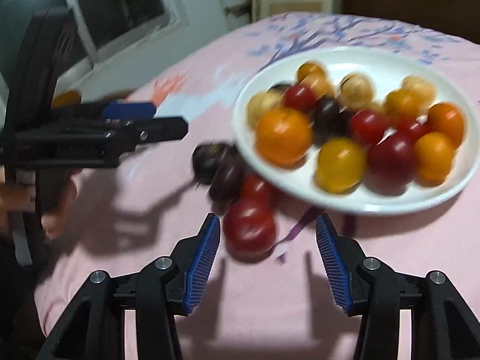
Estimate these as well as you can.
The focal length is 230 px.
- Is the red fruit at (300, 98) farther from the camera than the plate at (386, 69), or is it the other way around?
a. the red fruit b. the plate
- b
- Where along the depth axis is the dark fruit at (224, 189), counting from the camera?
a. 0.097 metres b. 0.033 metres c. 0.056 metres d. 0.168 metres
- d
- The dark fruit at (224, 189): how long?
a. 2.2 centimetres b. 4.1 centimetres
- b
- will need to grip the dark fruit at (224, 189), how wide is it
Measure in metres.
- 0.022 metres
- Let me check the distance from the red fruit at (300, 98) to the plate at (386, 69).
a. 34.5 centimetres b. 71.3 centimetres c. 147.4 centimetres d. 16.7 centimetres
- d
